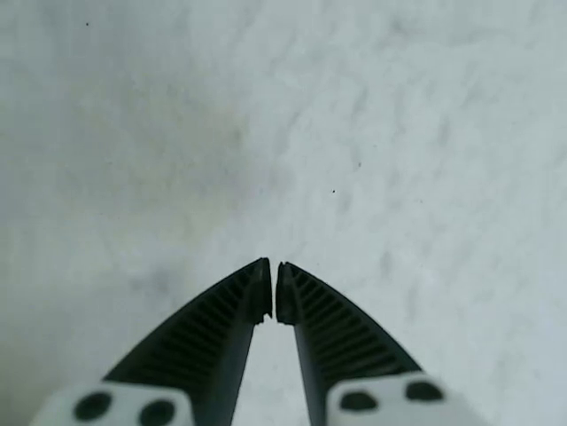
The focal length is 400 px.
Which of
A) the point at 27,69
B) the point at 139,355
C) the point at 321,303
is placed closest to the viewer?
the point at 139,355

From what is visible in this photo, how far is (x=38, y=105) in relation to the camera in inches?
5.88

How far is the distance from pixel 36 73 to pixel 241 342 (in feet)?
0.417

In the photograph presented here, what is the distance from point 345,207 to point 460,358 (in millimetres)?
85

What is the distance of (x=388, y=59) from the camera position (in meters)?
0.163

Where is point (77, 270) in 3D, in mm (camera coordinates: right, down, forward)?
(-84, 22, 156)

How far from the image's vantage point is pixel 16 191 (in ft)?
0.495

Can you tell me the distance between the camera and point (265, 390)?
0.555ft

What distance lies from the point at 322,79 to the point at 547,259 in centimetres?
12.7

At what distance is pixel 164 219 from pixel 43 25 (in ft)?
0.274

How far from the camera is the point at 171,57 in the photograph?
0.153 meters

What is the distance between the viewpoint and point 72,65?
0.149 metres

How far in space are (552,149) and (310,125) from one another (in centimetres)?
10.7

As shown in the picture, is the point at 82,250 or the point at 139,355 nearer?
the point at 139,355

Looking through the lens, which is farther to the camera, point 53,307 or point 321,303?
point 53,307

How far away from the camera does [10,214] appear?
151 millimetres

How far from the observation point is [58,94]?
150 mm

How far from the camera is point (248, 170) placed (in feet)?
0.526

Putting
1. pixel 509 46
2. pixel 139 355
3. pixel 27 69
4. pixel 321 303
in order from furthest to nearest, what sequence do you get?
pixel 509 46, pixel 27 69, pixel 321 303, pixel 139 355

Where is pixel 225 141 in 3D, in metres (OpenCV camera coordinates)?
(-0.027, -0.028, 0.158)

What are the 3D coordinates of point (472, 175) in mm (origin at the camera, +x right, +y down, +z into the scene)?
(77, -16, 172)

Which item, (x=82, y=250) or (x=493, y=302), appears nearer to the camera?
(x=82, y=250)

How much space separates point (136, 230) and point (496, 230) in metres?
0.151
